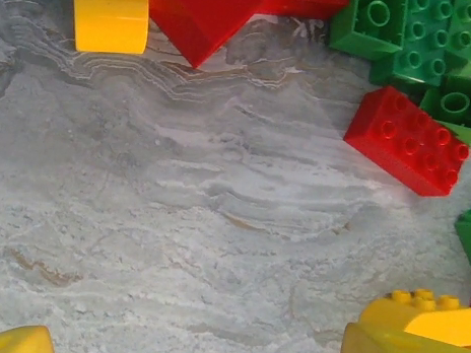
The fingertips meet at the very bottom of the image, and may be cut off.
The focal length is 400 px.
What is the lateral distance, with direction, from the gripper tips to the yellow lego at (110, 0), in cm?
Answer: Roughly 3.7 cm left.
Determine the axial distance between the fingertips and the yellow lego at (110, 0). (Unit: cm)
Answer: The yellow lego at (110, 0): 12.0 cm.
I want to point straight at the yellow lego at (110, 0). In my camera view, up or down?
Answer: Go up to aim at the yellow lego at (110, 0).
